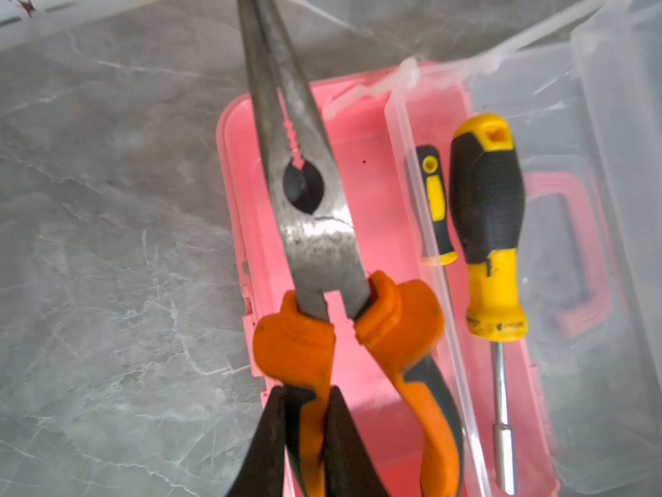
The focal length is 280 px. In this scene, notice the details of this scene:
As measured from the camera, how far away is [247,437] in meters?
0.22

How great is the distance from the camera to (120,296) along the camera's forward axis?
208 mm

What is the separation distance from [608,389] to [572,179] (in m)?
0.17

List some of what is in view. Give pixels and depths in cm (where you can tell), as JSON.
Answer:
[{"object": "long-nose pliers", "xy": [312, 241]}, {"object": "open pink case", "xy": [235, 171], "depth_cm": 16.0}]

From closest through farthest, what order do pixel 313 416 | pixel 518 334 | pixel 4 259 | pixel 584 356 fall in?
pixel 313 416 → pixel 518 334 → pixel 4 259 → pixel 584 356

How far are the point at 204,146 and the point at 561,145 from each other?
31.7 centimetres

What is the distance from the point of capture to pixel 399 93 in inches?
6.14

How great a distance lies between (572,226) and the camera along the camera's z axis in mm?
269

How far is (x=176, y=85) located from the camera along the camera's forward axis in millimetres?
224

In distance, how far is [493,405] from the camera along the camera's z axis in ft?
0.54

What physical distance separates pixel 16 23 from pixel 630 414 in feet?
2.06

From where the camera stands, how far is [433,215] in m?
0.15

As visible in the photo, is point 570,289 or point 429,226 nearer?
point 429,226

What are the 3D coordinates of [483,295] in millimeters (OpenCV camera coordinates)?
(77, 23, 151)

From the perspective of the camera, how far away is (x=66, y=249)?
0.20 m

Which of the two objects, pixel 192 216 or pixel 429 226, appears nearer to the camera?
pixel 429 226

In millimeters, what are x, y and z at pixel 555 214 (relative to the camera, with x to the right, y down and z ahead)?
(196, -28, 268)

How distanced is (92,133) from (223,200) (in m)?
0.12
